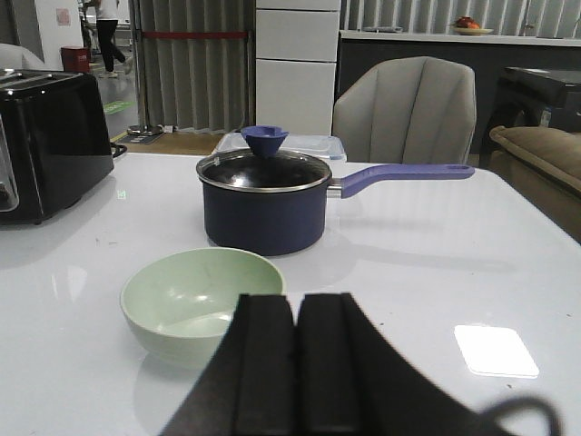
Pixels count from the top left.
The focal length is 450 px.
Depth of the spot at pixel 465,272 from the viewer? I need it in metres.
0.532 m
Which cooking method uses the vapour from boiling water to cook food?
Steaming
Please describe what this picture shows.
A dark gripper extends over a white table on which there are a pale green bowl, a dark blue lidded pan with a long handle and a black appliance, with beige chairs in the background.
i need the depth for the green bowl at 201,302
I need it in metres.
0.452 m
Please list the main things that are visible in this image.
Green bowl, dark blue lidded pan, black appliance, white table, beige chairs, gripper fingers
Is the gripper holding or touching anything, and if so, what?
The gripper does not appear to be holding anything, although its dark fingers overlap the edge of the green bowl in view, so contact cannot be confirmed.
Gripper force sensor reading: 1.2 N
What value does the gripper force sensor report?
1.2 N
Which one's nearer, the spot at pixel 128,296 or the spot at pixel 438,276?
the spot at pixel 128,296
